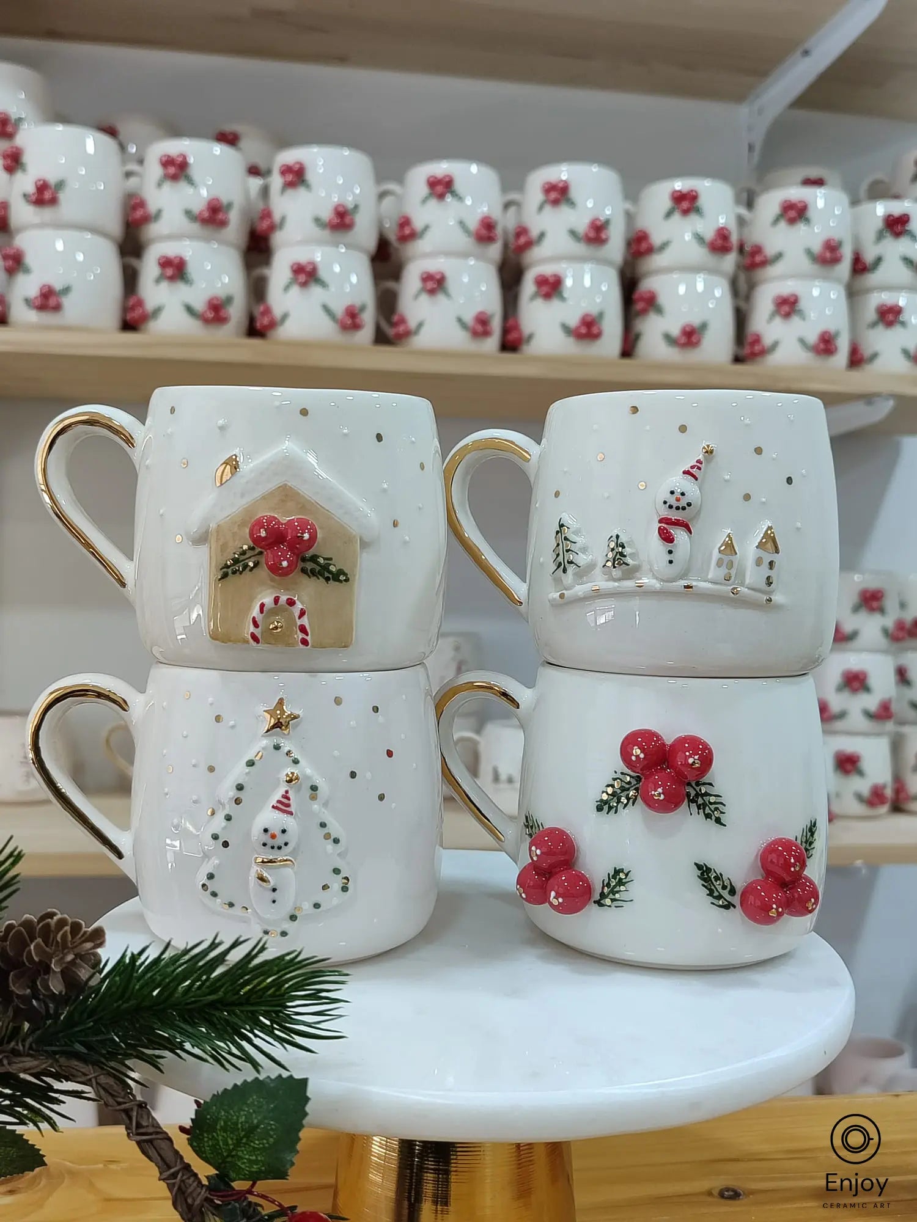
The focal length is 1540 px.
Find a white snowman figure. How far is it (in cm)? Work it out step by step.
Pixel: (676, 520)
Edges: (661, 580), (704, 446)
Span in the image = sqrt((704 - 661)^2 + (580 - 446)^2) = 141 px
Actual span ≈ 4.4 cm
Depth = focal length * actual span / span in the image = 1540 * 4.4 / 141 = 48.1 cm
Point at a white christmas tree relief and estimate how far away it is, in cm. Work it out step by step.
Pixel: (271, 844)
Edges: (266, 737), (276, 935)
Span in the image = sqrt((276 - 266)^2 + (935 - 737)^2) = 198 px
Actual span ≈ 6.0 cm
Depth = focal length * actual span / span in the image = 1540 * 6.0 / 198 = 46.7 cm
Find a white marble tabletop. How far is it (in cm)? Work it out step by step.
Pixel: (543, 1028)
Edges: (109, 948), (848, 1028)
Span in the image = sqrt((848 - 109)^2 + (1028 - 948)^2) = 743 px
Actual span ≈ 21.2 cm
Depth = focal length * actual span / span in the image = 1540 * 21.2 / 743 = 43.9 cm
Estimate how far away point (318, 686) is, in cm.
47.3
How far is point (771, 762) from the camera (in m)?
0.49
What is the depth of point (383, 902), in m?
0.48
